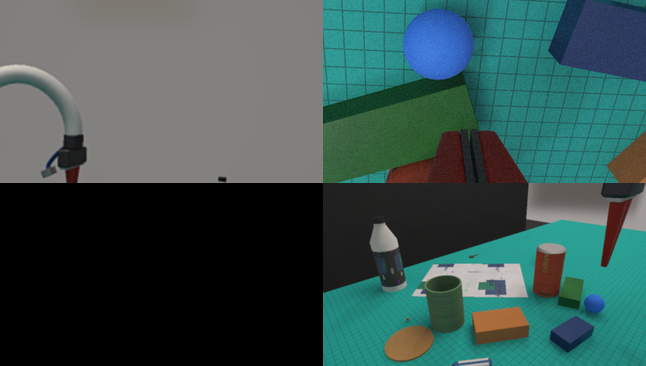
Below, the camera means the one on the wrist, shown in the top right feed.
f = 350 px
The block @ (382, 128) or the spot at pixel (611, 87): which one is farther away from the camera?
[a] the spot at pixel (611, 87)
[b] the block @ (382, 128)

a

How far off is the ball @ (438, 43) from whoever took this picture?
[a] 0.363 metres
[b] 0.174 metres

b

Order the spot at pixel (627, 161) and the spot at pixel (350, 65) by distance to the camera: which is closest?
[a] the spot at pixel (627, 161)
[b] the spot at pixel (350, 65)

b

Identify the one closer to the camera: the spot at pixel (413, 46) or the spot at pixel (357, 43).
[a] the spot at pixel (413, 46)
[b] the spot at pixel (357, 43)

a

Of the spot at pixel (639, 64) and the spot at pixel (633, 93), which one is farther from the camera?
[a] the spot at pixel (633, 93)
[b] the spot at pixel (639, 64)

a

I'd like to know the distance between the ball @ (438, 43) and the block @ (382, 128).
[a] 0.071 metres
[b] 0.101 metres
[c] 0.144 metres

a

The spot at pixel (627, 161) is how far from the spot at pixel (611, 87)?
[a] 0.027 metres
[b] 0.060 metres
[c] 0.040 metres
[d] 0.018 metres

b

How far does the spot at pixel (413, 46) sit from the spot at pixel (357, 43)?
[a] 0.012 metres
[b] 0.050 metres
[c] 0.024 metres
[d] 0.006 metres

b

